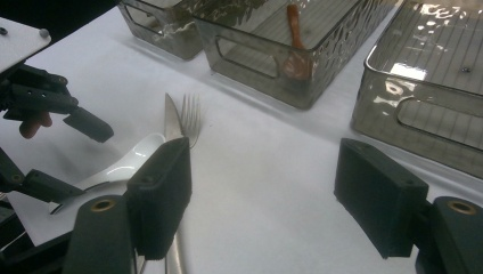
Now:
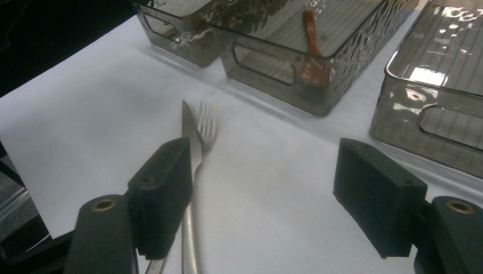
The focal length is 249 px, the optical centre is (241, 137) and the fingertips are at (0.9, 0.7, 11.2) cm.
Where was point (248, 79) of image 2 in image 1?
[232, 72]
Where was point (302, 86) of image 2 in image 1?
[285, 79]
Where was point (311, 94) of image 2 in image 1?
[294, 87]
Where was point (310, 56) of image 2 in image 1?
[293, 49]
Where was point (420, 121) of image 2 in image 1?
[398, 113]
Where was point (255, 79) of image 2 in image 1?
[239, 72]
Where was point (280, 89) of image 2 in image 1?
[264, 82]
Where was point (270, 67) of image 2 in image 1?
[254, 61]
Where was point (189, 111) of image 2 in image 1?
[172, 104]
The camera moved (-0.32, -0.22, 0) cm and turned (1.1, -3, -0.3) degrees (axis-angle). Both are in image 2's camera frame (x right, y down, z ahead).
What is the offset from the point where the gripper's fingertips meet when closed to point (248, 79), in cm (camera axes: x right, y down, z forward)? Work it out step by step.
Same point in image 1: (232, 72)
Lens distortion: small
With the camera's turn undone = (232, 72) rotated by (-1.1, 3, 0.3) degrees = (245, 77)
Shift in x = 245 - 248 = -3 px, too small to triangulate
Depth ~ 30.5 cm
Right of the camera = (x - centre x) * depth / focal length = (248 - 241) * 30.5 / 249 = 0.9 cm
Down from the camera = (y - centre y) * depth / focal length = (79 - 137) * 30.5 / 249 = -7.1 cm
Offset = (right, down, depth) - fingertips = (0.9, -7.1, 30.5) - (0.9, 0.7, 11.2) = (0.0, -7.8, 19.3) cm
Between the fingers? no
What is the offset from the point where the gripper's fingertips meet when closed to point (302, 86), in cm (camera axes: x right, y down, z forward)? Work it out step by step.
Same point in image 1: (285, 79)
Lens distortion: small
With the camera's turn undone = (285, 79) rotated by (-1.1, 3, 0.3) degrees = (299, 84)
Shift in x = 299 - 302 = -3 px, too small to triangulate
Depth ~ 24.9 cm
Right of the camera = (x - centre x) * depth / focal length = (302 - 241) * 24.9 / 249 = 6.1 cm
Down from the camera = (y - centre y) * depth / focal length = (86 - 137) * 24.9 / 249 = -5.1 cm
Offset = (right, down, depth) - fingertips = (6.1, -5.1, 24.9) - (0.9, 0.7, 11.2) = (5.2, -5.8, 13.7) cm
Between the fingers? no
